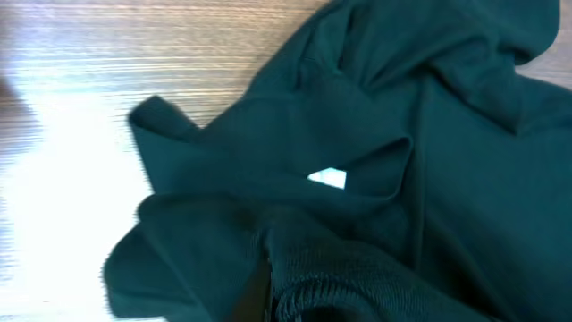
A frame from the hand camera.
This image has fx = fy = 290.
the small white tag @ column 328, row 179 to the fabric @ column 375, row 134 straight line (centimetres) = 4.8
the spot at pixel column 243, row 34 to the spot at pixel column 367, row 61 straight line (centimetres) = 9.8
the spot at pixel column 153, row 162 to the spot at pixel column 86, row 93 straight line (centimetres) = 7.2
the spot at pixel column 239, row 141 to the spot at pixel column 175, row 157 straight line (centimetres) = 4.3
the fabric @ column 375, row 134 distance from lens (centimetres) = 20.8
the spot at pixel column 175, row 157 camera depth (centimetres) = 19.3
